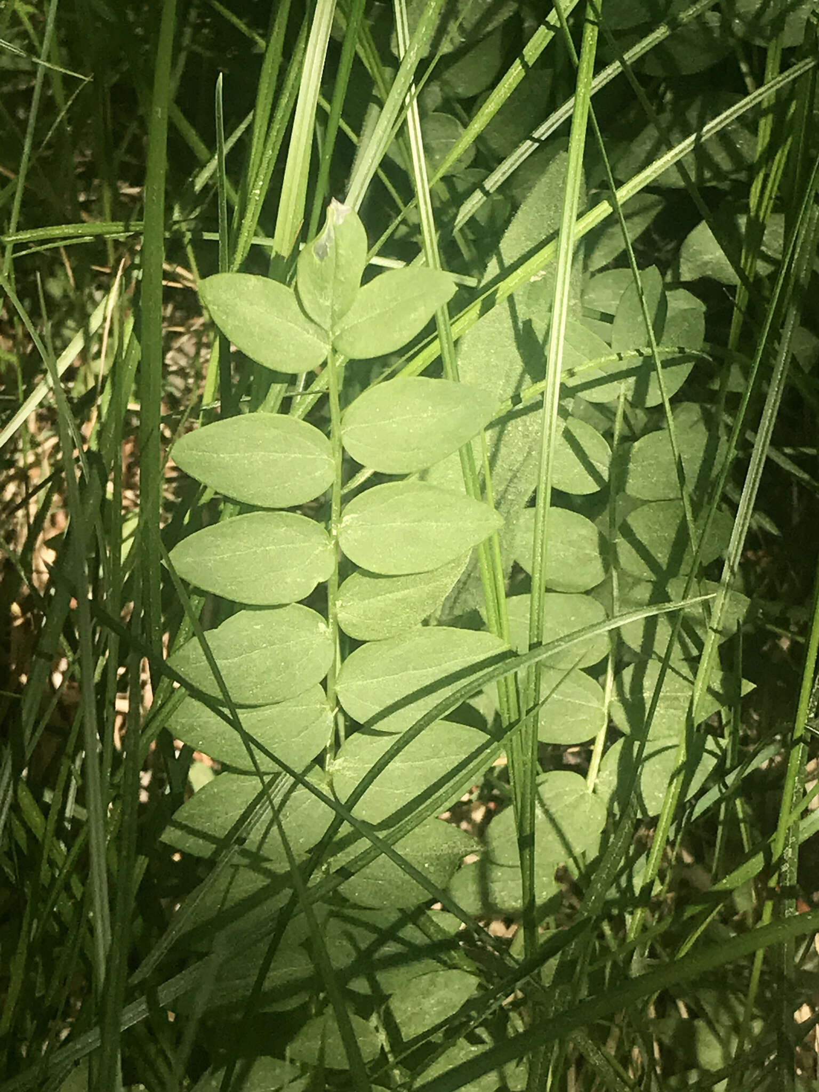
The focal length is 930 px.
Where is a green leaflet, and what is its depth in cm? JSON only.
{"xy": [410, 674], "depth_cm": 16.6}
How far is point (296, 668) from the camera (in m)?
0.164
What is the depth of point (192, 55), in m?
0.209
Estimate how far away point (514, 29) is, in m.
0.184
